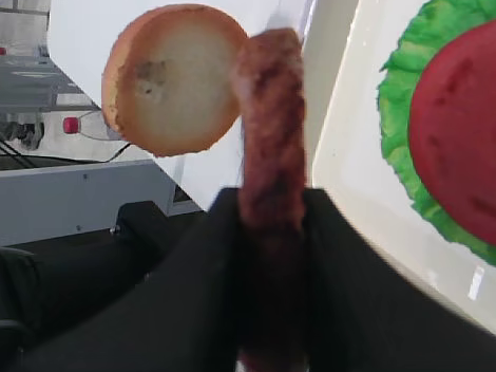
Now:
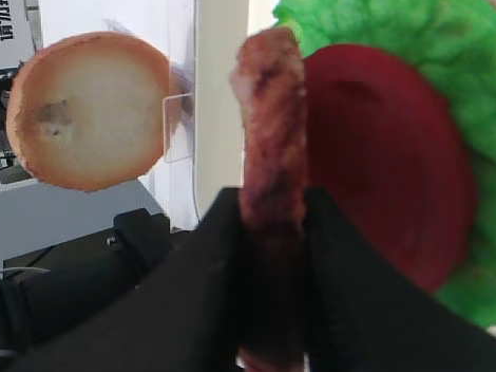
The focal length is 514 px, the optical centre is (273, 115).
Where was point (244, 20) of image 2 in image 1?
[352, 10]
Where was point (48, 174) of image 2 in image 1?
[131, 131]
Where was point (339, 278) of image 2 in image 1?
on the gripper
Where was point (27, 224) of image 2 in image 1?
out of view
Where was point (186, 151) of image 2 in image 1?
hidden
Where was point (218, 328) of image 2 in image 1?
on the gripper
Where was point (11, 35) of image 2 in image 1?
out of view
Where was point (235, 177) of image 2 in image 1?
[309, 156]
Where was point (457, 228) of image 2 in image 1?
out of view
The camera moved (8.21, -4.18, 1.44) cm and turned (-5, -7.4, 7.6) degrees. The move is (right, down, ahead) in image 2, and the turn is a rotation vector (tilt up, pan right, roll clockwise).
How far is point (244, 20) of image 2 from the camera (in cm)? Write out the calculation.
In image 1: (352, 10)
Lens distortion: small
Without the rotation = (352, 10) rotated by (5, 7.4, -7.6) degrees = (406, -56)
Parallax in x = 406 - 244 = 162 px
Pixels from centre = 406 - 273 = 133 px
Depth = (focal length · move right - pixels from centre · move ahead) / parallax = (514 · 8.21 - 133 · 1.44) / 162 = (4219.94 - 191.52) / 162 = 4028.42 / 162 = 24.9 cm
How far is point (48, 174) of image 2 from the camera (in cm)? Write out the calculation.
In image 1: (131, 131)
Lens distortion: small
Without the rotation = (131, 131) rotated by (5, 7.4, -7.6) degrees = (201, 100)
Parallax in x = 201 - 48 = 153 px
Pixels from centre = 201 - 273 = -72 px
Depth = (focal length · move right - pixels from centre · move ahead) / parallax = (514 · 8.21 - (-72) · 1.44) / 153 = (4219.94 - (-103.68)) / 153 = 4323.62 / 153 = 28.3 cm
